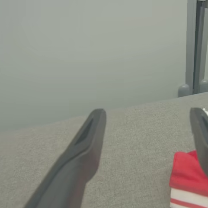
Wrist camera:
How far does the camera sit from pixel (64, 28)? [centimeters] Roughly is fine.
52 centimeters

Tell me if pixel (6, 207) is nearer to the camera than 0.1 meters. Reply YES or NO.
NO

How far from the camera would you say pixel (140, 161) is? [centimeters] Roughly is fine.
25 centimeters

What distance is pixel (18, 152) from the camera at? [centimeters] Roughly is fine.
32 centimeters

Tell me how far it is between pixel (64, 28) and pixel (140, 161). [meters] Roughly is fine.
0.39 meters

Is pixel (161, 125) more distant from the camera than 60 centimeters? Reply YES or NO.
NO

